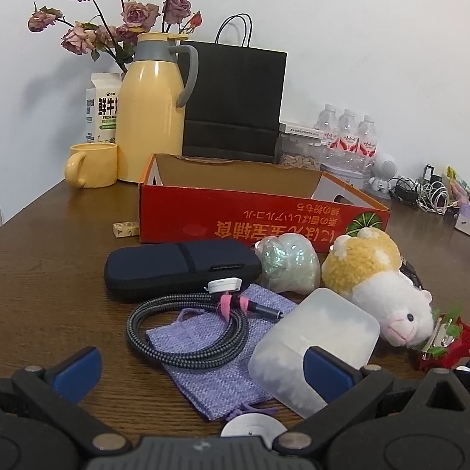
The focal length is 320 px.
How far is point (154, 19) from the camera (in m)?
0.501
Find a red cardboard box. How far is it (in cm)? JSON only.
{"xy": [189, 199], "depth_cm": 34.1}
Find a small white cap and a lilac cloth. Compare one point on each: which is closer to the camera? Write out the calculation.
Small white cap: pixel (222, 285), depth ≈ 25.6 cm
Lilac cloth: pixel (218, 391), depth ≈ 18.3 cm
Depths: 18.3 < 25.6
Closer to the camera: lilac cloth
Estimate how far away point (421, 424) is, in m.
0.056
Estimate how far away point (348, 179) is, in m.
0.727
